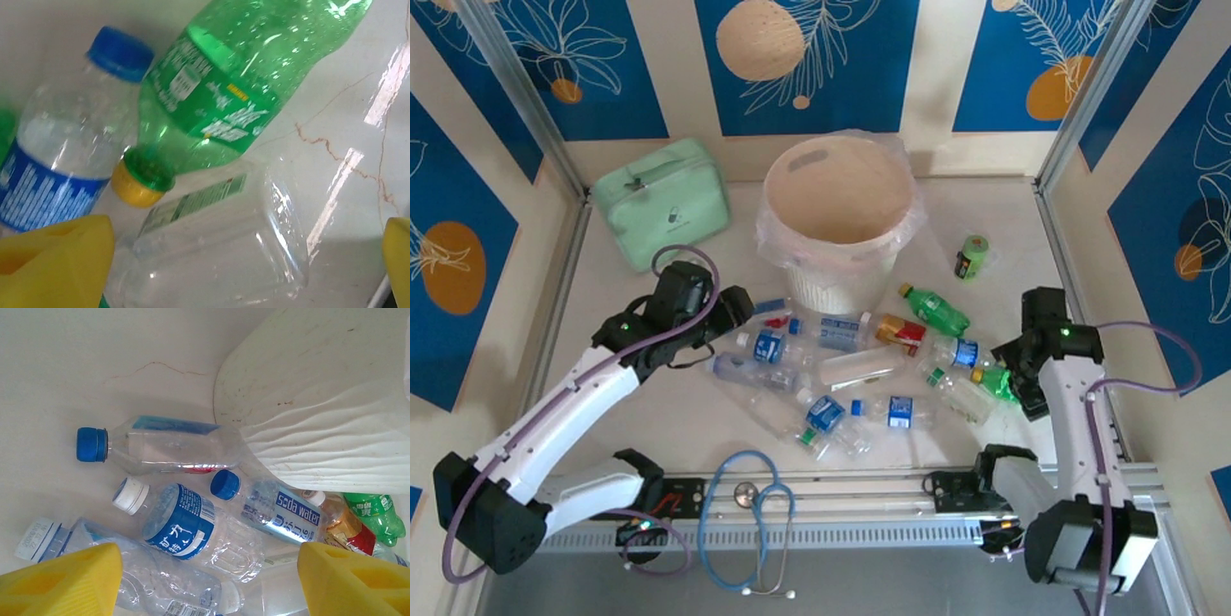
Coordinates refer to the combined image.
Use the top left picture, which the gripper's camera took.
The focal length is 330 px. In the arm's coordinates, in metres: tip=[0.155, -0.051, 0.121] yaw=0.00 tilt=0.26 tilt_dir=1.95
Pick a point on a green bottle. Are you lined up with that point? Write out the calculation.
Green bottle: at (246, 82)
Where the gripper would land: (266, 132)
Offset right in the image ≈ -0.006 m
Offset up in the image ≈ 0.038 m
Image right, in the arm's axes = (cos(yaw), sin(yaw)) = (cos(0.00), sin(0.00)) = (1.000, 0.000)
Image up, in the arm's axes = (-sin(yaw), cos(yaw)) = (0.000, 1.000)
Move = offset right × image right + offset up × image up = -0.006 × (1.000, 0.000) + 0.038 × (0.000, 1.000) = (-0.006, 0.038) m
Goal = tip + move = (0.155, -0.051) + (-0.006, 0.038) = (0.149, -0.013) m
Distance to move = √((-0.006)² + 0.038²) = 0.038 m
Lined up (within 0.02 m)? 0.038 ≥ 0.02, so no
